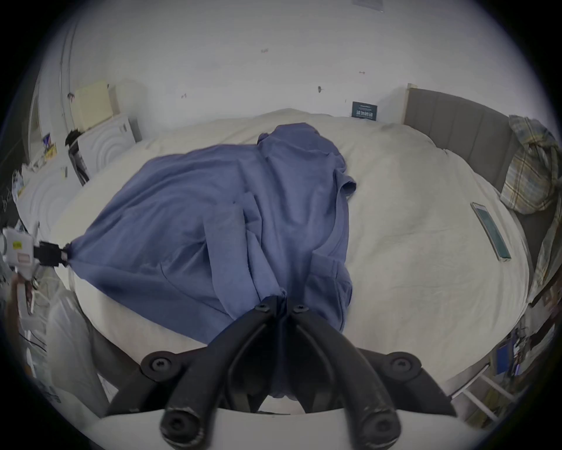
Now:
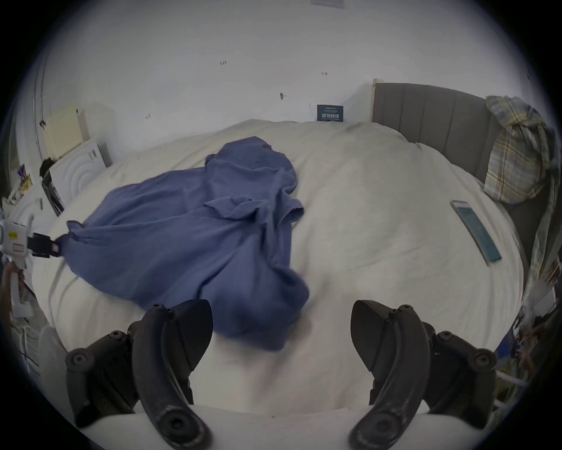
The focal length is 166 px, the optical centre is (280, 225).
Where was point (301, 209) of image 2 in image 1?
[354, 184]
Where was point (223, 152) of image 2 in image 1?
[277, 132]
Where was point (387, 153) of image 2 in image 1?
[419, 154]
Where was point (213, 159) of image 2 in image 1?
[269, 137]
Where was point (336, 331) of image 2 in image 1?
[388, 279]
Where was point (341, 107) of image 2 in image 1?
[375, 107]
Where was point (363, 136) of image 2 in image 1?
[397, 136]
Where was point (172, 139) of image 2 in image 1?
[207, 120]
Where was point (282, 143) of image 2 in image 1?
[324, 133]
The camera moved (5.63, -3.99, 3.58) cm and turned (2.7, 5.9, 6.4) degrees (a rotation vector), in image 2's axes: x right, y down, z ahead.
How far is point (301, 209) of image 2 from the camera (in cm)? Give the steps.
Match in image 1: (354, 184)
Lens distortion: too large to triangulate
Estimated depth ≈ 22.6 cm
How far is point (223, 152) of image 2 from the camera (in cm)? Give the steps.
Match in image 1: (277, 132)
Lens distortion: too large to triangulate
Estimated depth ≈ 31.9 cm
